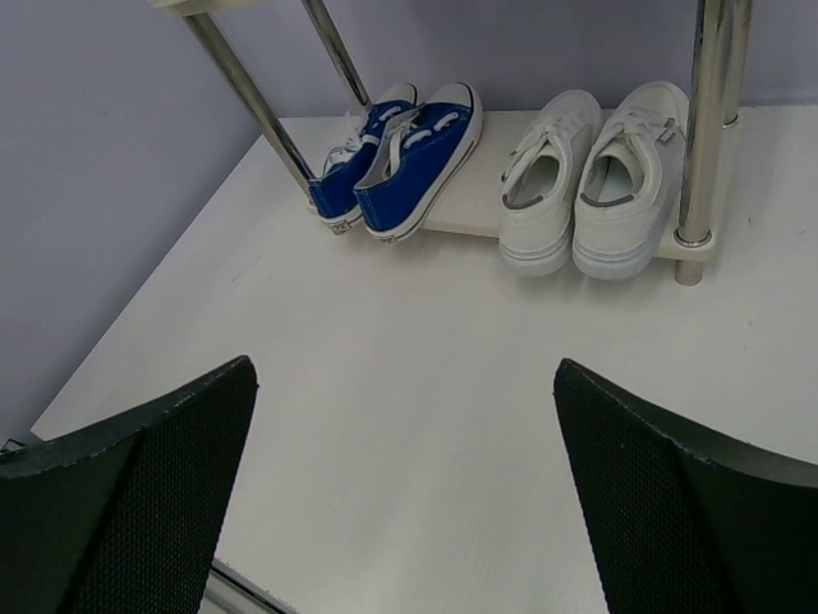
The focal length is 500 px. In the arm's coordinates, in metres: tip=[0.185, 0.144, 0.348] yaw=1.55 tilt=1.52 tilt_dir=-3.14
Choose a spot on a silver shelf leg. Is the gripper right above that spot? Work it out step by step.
Silver shelf leg: at (722, 22)
Where the gripper would land: (558, 562)
Gap right in the image ≈ 0.173 m
Gap up in the image ≈ 0.241 m
Image right, in the arm's axes = (cos(yaw), sin(yaw)) = (cos(1.55), sin(1.55)) = (0.021, 1.000)
Image up, in the arm's axes = (-sin(yaw), cos(yaw)) = (-1.000, 0.021)
Move = gap right × image right + gap up × image up = 0.173 × (0.021, 1.000) + 0.241 × (-1.000, 0.021) = (-0.237, 0.178) m
Goal = tip + move = (0.185, 0.144) + (-0.237, 0.178) = (-0.052, 0.322) m
Length of the move = √((-0.237)² + 0.178²) = 0.296 m
Lined up (within 0.02 m)? 0.296 ≥ 0.02, so no
